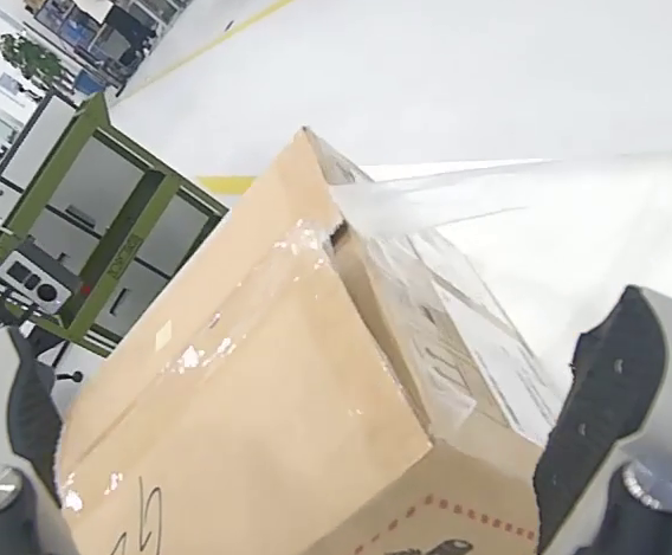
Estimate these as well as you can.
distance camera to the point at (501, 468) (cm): 18.0
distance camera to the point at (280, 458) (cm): 21.0
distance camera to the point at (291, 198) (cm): 29.5
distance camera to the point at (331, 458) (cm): 19.2
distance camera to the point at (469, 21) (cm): 186.1
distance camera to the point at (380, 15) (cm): 234.9
